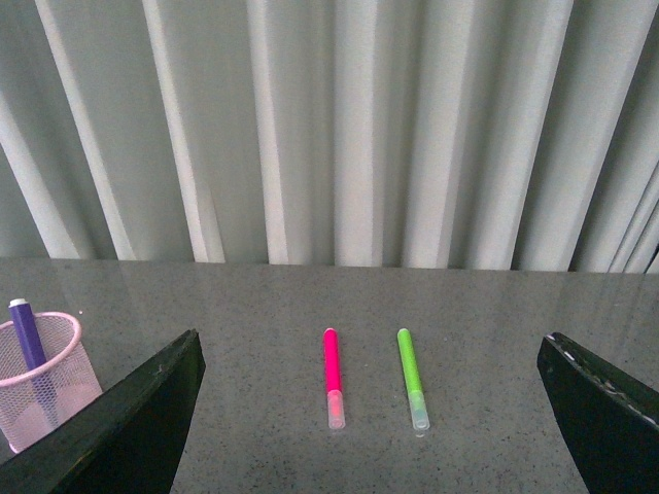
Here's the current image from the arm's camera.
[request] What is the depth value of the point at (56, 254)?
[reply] 68.6 centimeters.
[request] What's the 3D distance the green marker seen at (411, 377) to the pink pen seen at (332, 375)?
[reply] 8.4 centimeters.
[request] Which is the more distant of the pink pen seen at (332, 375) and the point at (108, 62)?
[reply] The point at (108, 62).
